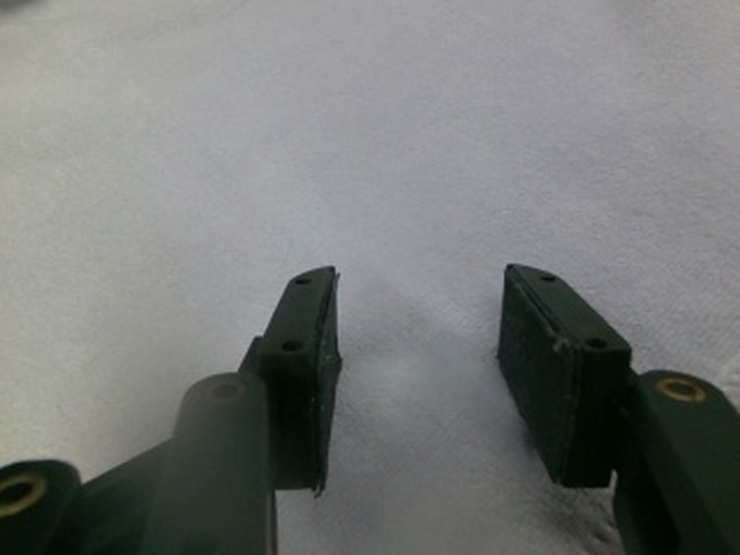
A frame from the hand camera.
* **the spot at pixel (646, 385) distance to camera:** 2.7 in
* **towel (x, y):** (350, 151)
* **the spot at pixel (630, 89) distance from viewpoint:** 6.5 in
